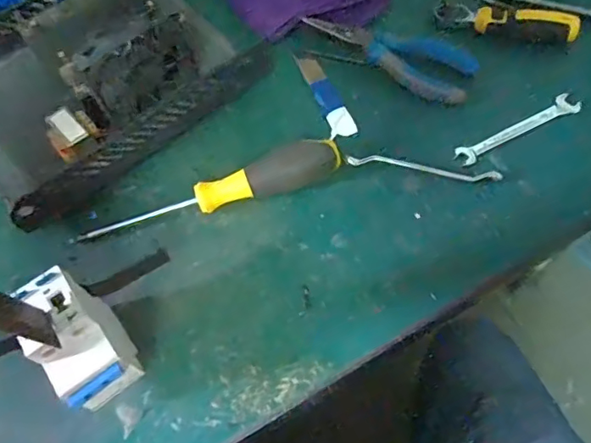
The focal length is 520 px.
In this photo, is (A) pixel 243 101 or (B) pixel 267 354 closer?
(B) pixel 267 354

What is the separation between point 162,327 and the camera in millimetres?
369

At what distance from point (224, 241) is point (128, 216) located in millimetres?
81

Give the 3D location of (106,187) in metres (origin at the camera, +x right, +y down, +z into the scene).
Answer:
(-0.147, -0.027, 0.410)

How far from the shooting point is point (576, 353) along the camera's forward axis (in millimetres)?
1189

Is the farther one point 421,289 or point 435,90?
point 435,90

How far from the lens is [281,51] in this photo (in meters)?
0.472

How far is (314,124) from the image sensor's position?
0.432 m

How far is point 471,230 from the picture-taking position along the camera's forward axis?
380 mm

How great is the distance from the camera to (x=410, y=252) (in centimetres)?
37.9

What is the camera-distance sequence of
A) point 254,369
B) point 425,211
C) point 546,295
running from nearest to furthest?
1. point 254,369
2. point 425,211
3. point 546,295

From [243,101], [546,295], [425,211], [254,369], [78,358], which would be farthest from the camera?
[546,295]

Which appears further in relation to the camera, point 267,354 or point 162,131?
point 162,131

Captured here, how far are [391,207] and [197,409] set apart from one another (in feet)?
0.646

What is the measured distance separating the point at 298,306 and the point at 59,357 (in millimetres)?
151

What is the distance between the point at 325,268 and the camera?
37.8 cm

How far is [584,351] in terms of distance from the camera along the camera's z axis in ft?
3.887

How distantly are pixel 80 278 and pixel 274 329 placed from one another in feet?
0.489

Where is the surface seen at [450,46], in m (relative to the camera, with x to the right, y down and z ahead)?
(0.140, -0.159, 0.455)

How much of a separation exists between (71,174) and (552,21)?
42.2 centimetres

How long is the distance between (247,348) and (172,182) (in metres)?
0.147

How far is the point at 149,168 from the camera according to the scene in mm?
417

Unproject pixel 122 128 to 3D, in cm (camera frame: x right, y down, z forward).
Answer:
(-13.6, -7.4, 41.1)
